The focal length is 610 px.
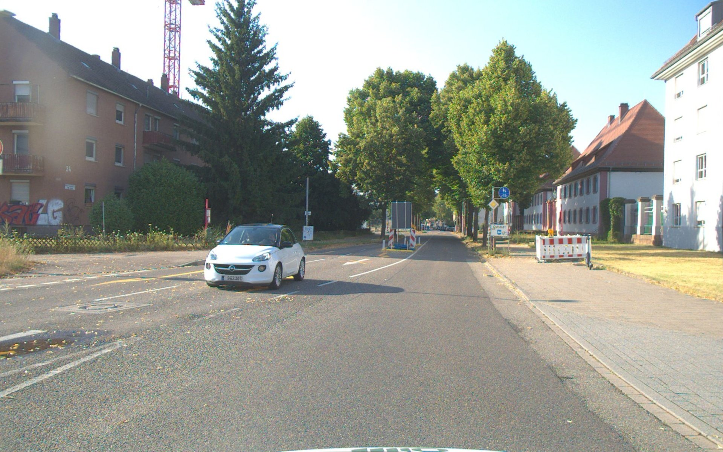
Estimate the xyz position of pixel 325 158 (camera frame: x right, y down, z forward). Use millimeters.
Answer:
(-4745, -6841, 68402)

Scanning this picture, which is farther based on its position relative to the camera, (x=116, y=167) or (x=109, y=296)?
(x=116, y=167)

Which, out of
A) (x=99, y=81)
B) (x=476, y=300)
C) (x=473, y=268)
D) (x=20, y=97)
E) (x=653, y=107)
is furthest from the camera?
(x=653, y=107)

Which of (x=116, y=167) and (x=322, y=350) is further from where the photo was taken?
(x=116, y=167)

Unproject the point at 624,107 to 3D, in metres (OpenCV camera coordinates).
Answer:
(28.97, -12.30, 68.43)

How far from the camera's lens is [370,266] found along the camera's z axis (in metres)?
22.2

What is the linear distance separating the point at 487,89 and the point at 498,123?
3.01m

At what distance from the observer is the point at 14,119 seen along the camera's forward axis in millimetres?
34719

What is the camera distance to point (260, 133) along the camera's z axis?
4403cm

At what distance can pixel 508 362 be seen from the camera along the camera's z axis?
7.30 metres

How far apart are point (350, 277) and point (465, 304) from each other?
595 cm

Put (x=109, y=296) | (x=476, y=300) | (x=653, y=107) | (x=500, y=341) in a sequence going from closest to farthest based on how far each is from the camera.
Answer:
(x=500, y=341) < (x=109, y=296) < (x=476, y=300) < (x=653, y=107)

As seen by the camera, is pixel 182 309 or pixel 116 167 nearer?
pixel 182 309

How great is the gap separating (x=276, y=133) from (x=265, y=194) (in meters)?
4.87

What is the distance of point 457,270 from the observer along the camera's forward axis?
2296 cm

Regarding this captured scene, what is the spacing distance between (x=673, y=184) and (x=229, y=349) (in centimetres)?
4051

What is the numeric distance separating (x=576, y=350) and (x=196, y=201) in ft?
115

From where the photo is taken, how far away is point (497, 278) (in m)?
19.9

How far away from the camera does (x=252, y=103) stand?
48.5 metres

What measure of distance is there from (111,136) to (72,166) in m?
4.81

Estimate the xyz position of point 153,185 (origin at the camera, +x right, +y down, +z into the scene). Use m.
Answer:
(-13.71, -2.21, 38.87)

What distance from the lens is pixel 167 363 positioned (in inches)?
259

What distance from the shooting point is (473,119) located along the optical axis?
107 ft
